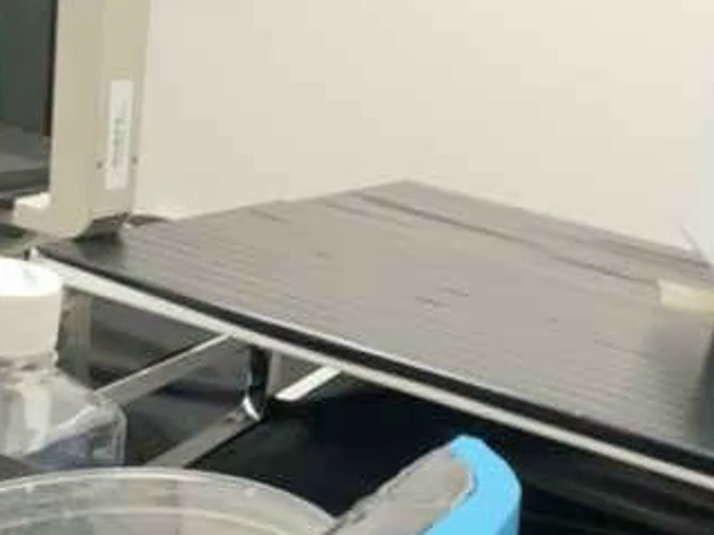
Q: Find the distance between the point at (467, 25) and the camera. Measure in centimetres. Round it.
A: 109 cm
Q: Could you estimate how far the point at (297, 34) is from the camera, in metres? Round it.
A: 1.16 m
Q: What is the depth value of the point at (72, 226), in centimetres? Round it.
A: 55 cm
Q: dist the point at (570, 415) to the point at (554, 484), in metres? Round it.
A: 0.39 m
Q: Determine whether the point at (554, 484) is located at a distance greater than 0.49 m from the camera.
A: Yes
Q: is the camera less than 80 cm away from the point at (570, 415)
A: Yes
